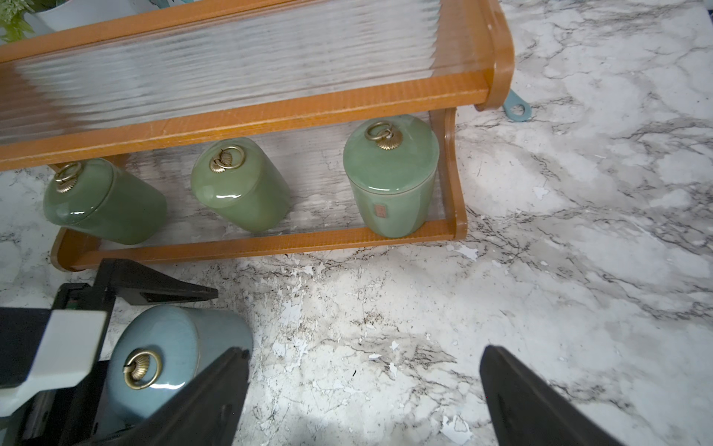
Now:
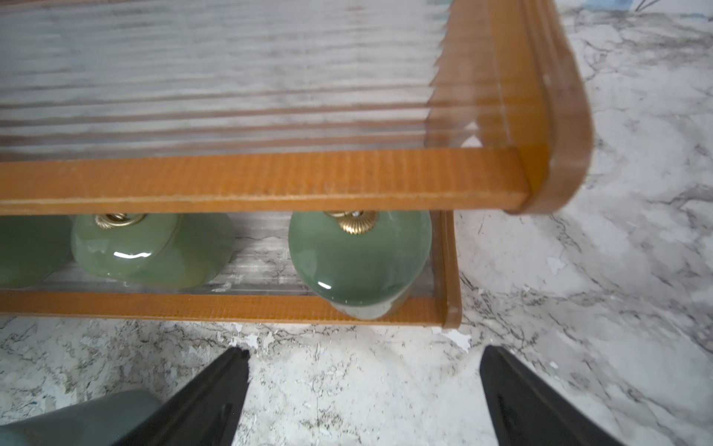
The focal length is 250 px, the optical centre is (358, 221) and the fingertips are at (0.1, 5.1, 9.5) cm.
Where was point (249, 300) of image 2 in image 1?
[306, 235]
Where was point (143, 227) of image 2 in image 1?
[240, 172]
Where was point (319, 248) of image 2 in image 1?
[365, 162]
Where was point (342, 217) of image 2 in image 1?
[380, 140]
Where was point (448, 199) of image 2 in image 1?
[445, 98]
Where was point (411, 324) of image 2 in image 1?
[430, 239]
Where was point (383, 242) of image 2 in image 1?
[407, 152]
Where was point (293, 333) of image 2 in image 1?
[339, 261]
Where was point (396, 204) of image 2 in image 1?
[416, 106]
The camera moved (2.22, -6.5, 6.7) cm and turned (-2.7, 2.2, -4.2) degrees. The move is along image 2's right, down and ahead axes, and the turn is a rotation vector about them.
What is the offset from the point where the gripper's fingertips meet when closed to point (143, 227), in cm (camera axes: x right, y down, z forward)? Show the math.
Match in image 1: (240, 172)
Lens distortion: small
Without the rotation = (240, 172) rotated by (2.7, -2.2, 4.2) degrees = (231, 149)
Parallax in x = 231 − 143 = 88 px
Pixels from centre = 231 − 358 = -127 px
Depth = (focal length × move right − pixels from centre × move ahead) / parallax = (250 × 2.22 − (-127) × 6.7) / 88 = (555 − (-850.9)) / 88 = 1405.9 / 88 = 16.0 cm
Right of the camera = (x − centre x) × depth / focal length = (143 − 358) × 16.0 / 250 = -13.8 cm
Down from the camera = (y − centre y) × depth / focal length = (227 − 221) × 16.0 / 250 = 0.4 cm
From the fingertips = (right, down, depth) − fingertips = (-13.8, 0.4, 16.0) − (0.1, 5.1, 9.5) = (-13.9, -4.7, 6.5) cm
Between the fingers? no
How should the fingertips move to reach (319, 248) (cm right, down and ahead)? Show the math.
Match in image 1: (365, 162)
Lens distortion: small, but non-square pixels can throw off triangulation
Estimated depth ≈ 12.9 cm
Right of the camera = (x − centre x) × depth / focal length = (319 − 358) × 12.9 / 250 = -2.0 cm
Down from the camera = (y − centre y) × depth / focal length = (248 − 221) × 12.9 / 250 = 1.4 cm
From the fingertips = (right, down, depth) − fingertips = (-2.0, 1.4, 12.9) − (0.1, 5.1, 9.5) = (-2.1, -3.7, 3.4) cm
Between the fingers? no
